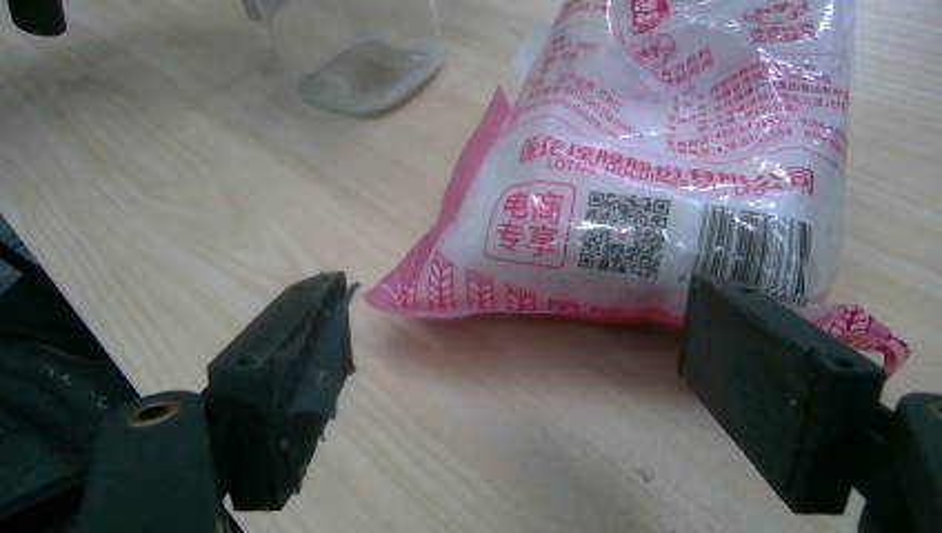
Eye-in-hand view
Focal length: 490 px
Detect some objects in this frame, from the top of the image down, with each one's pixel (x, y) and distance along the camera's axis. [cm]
- clear plastic container: [341, 56]; 26.2 cm
- pink white plastic bag: [649, 145]; 14.9 cm

